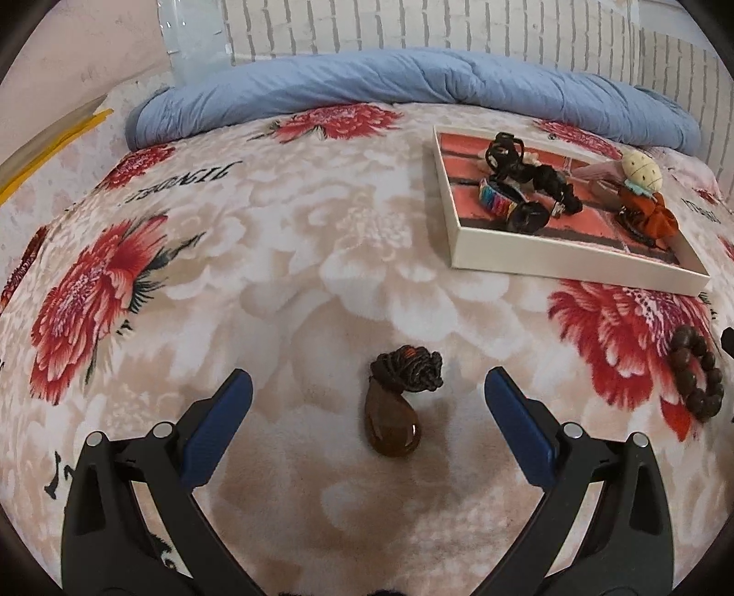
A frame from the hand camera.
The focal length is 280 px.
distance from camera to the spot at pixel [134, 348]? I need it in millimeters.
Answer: 152 mm
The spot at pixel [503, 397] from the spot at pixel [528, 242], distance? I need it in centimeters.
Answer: 11.2 cm
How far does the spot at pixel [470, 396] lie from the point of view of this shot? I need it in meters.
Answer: 0.131 m
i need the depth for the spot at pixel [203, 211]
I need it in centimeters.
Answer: 27.0 cm
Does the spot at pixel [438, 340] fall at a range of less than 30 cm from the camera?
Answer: Yes
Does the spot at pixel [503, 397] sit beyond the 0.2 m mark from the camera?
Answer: No
